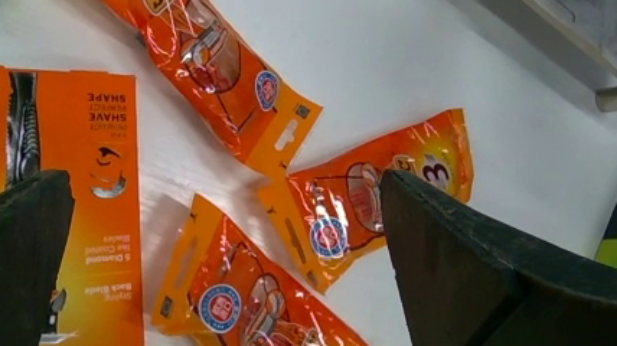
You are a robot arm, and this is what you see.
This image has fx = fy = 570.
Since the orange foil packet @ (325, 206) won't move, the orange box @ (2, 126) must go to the right in the image to meet it.
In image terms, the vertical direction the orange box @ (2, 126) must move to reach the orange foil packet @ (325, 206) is down.
